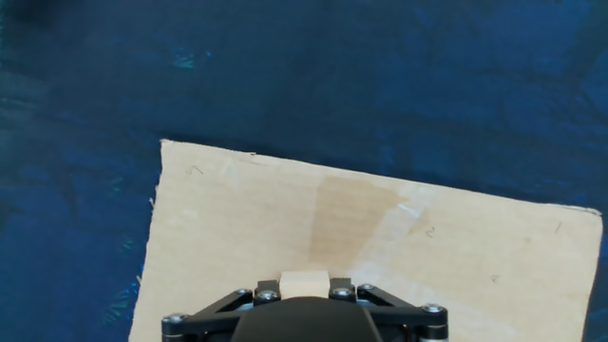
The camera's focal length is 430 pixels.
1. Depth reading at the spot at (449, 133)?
0.285 meters.
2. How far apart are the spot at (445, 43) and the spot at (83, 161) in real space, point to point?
0.255 meters.
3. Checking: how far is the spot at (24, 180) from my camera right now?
0.293 meters.
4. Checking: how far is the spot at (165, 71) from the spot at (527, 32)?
0.242 meters.
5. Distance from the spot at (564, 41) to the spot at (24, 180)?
0.374 meters.
